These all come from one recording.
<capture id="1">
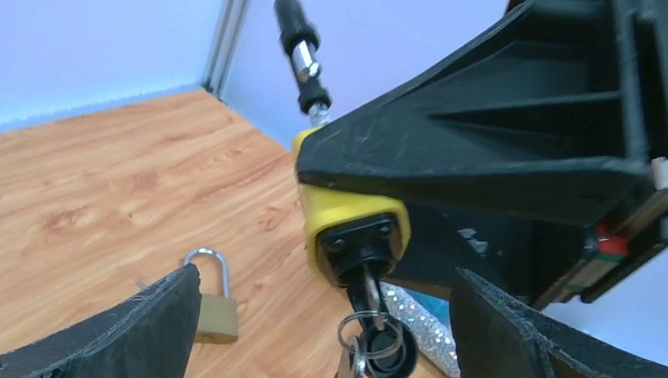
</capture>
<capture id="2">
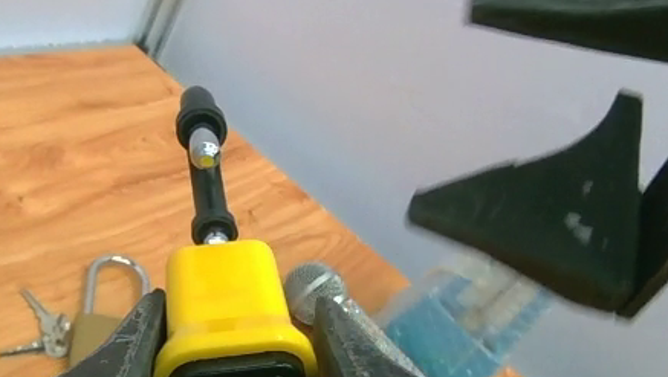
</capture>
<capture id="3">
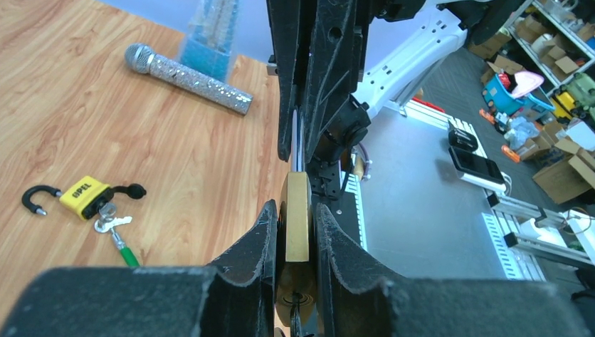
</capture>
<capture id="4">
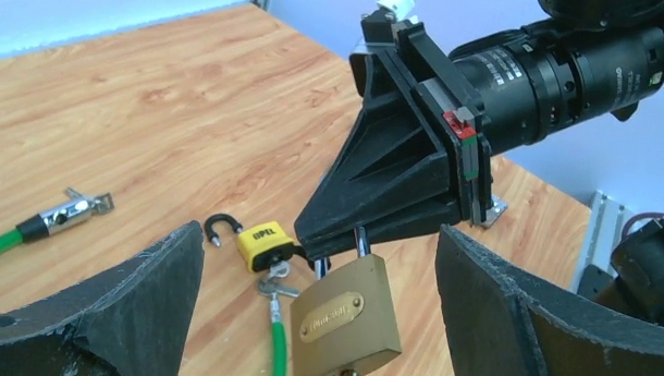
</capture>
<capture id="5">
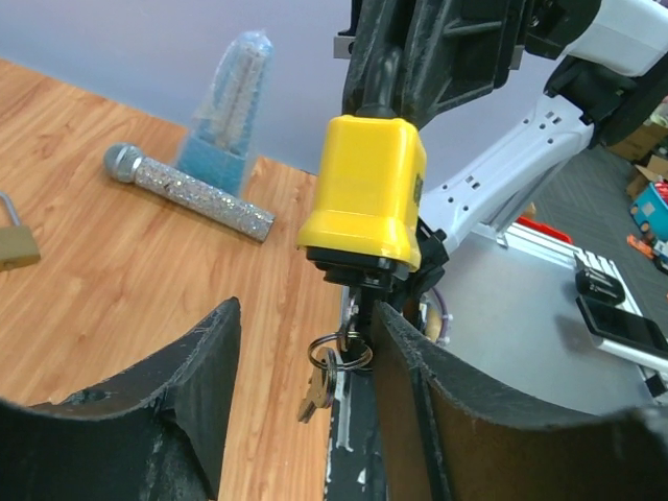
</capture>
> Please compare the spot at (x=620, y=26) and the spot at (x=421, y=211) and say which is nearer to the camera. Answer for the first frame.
The spot at (x=620, y=26), by the look of it.
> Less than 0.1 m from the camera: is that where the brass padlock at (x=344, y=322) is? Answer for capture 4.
No
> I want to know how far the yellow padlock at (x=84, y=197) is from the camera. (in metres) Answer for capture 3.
I'd say 0.373 m.
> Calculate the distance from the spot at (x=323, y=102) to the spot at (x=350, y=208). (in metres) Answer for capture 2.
Looks like 0.126 m.
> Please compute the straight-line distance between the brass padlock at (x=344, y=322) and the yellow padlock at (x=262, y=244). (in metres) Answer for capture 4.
They're about 0.259 m apart.
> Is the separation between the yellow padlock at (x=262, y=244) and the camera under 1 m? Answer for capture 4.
Yes
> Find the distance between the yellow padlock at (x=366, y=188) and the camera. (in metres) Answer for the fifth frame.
I'd say 0.107 m.
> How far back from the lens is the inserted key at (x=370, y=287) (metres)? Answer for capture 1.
It's about 0.141 m away.
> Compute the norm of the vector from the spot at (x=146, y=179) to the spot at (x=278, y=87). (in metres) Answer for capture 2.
Just about 0.252 m.
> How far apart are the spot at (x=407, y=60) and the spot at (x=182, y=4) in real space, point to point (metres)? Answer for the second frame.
About 0.300 m apart.
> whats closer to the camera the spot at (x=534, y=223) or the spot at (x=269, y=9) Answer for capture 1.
That's the spot at (x=534, y=223).
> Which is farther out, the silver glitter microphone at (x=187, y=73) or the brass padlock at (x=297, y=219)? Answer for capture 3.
the silver glitter microphone
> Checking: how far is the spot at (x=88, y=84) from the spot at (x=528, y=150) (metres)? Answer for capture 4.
Roughly 0.687 m in a straight line.
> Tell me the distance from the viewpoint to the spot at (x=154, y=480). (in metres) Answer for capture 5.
Roughly 0.060 m from the viewpoint.
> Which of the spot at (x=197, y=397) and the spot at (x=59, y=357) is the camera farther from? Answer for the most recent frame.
Looks like the spot at (x=59, y=357).
